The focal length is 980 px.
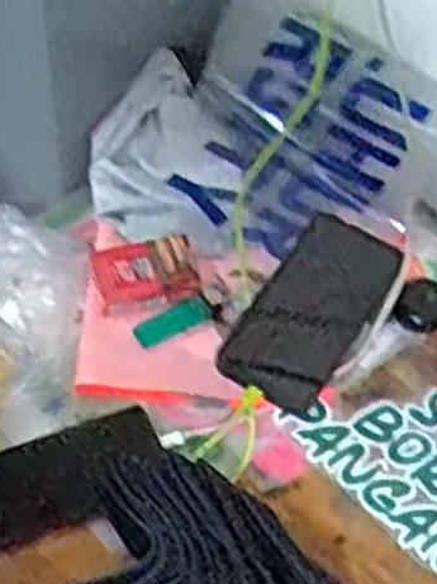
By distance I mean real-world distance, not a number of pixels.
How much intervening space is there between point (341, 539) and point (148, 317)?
0.240 metres

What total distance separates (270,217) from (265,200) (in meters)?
0.017

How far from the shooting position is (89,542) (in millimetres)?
685

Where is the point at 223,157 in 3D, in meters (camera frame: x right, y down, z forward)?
(0.003, -0.115, 0.894)

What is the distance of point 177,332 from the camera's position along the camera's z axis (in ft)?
2.675

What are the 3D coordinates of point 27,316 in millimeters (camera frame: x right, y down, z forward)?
(-152, 18, 779)

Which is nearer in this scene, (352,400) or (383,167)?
(352,400)

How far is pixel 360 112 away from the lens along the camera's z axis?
86.4cm

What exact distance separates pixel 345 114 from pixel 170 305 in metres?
0.216

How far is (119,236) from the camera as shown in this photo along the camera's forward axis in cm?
87.2

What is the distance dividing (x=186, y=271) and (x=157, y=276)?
0.082ft

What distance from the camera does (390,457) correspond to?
0.756 meters

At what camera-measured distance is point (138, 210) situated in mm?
852

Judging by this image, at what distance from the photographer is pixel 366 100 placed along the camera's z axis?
86.0 cm

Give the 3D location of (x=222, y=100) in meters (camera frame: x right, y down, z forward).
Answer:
(0.001, -0.164, 0.901)

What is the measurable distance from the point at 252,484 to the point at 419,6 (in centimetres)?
39.2

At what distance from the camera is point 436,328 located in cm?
83.9

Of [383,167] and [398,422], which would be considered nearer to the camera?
[398,422]

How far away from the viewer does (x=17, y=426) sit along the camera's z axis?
28.62 inches

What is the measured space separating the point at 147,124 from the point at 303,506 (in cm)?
37.2
